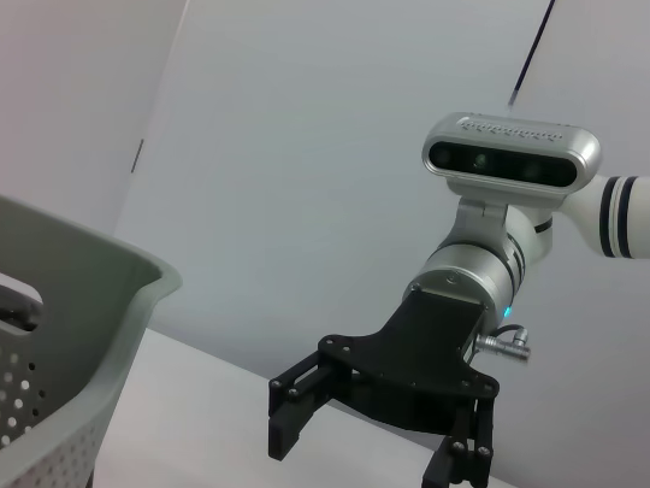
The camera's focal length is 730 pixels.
<question>Which is at less depth: the point at [58, 378] or the point at [616, 324]?</question>
<answer>The point at [58, 378].</answer>
<question>What distance separates the point at [378, 241] from the camera? Write numbers in words.</question>
<answer>Eighty-five centimetres.</answer>
<question>The point at [334, 347] is how far from the camera? Write numbers in words.</question>
<answer>Thirty-eight centimetres.</answer>
